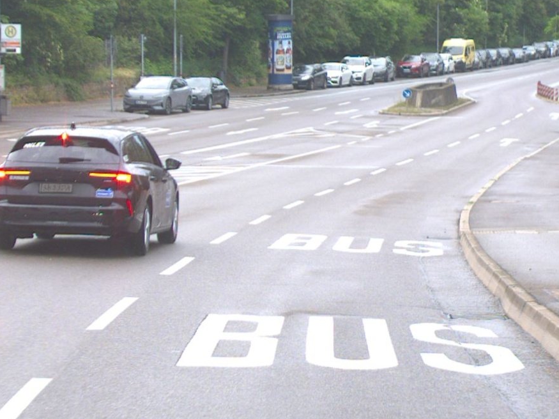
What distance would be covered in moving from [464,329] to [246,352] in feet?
9.82

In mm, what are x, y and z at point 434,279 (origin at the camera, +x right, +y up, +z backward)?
(1592, -715, -22520)

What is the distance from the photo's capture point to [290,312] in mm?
17730

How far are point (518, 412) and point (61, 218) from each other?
1195 centimetres

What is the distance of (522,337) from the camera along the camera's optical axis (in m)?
16.4

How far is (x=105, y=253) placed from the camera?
79.2ft

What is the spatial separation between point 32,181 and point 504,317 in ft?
22.2

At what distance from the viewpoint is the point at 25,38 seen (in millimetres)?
77198

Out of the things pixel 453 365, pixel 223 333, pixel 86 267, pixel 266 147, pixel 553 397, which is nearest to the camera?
pixel 553 397

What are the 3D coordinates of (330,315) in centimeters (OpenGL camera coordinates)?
(41, -84, -1747)

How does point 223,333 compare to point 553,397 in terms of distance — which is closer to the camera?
point 553,397

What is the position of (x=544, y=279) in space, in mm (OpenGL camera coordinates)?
(2394, -627, -19760)

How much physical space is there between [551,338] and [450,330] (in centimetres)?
97

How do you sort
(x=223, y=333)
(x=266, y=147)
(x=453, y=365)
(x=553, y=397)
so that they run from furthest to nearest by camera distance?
(x=266, y=147) → (x=223, y=333) → (x=453, y=365) → (x=553, y=397)

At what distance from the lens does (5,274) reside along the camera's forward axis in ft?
67.5

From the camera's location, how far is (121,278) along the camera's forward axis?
20429 mm

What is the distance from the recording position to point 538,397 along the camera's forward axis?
1255 centimetres

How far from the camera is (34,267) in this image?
2161 centimetres

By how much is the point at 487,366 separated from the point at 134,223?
9.92 m

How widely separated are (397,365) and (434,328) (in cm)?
300

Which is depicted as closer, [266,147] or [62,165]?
[62,165]

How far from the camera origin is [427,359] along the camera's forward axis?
47.4 ft
